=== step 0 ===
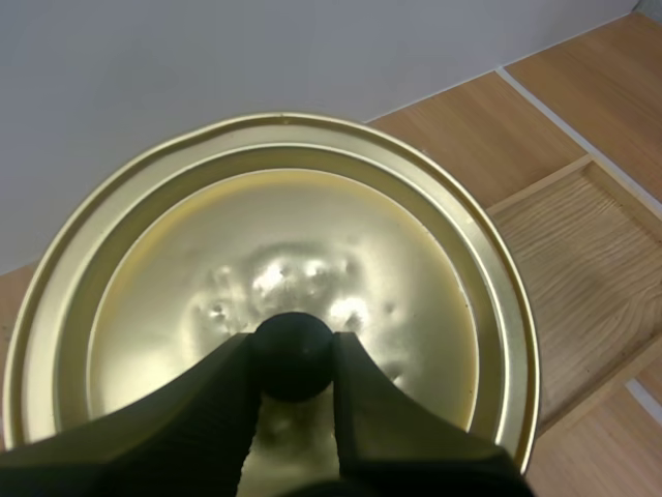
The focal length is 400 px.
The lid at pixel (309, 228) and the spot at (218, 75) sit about 16.9 centimetres from each other.
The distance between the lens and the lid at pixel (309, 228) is 15.5 centimetres.
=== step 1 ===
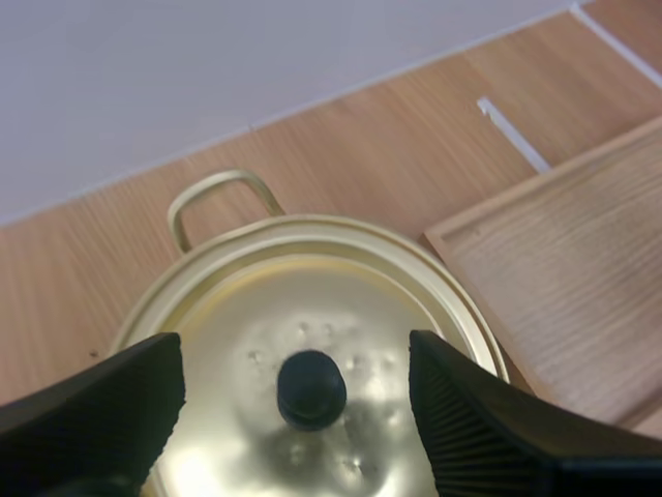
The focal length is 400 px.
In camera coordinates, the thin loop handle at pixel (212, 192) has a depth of 29.2 centimetres.
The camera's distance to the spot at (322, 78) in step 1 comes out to 31.1 centimetres.
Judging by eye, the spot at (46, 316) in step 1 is 24.9 centimetres from the camera.
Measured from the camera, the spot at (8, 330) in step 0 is 28.5 centimetres away.
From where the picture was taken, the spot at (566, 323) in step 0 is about 31.1 centimetres away.
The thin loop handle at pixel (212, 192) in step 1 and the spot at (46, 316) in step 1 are 13.1 centimetres apart.
